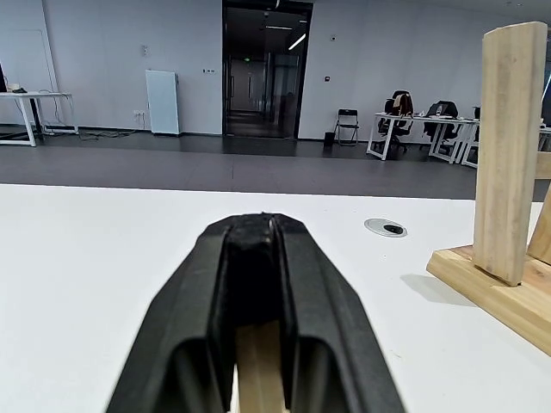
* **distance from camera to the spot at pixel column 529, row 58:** 188 mm
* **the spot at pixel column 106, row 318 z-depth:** 193 mm
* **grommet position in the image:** column 385, row 227
